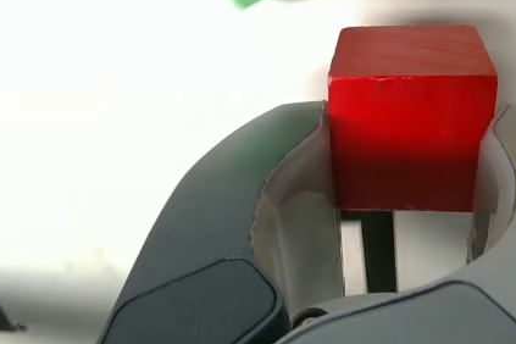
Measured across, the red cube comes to 38 millimeters.
